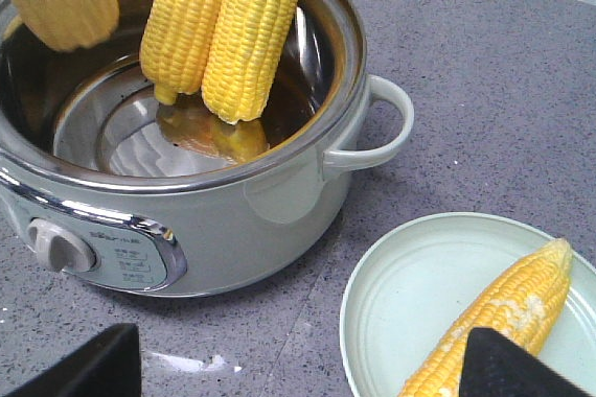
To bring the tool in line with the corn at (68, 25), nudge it left.
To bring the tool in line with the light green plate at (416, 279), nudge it right.
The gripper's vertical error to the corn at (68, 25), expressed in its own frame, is 76 mm up.
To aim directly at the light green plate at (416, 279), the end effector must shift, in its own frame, down.
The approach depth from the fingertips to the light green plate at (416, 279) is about 236 mm.
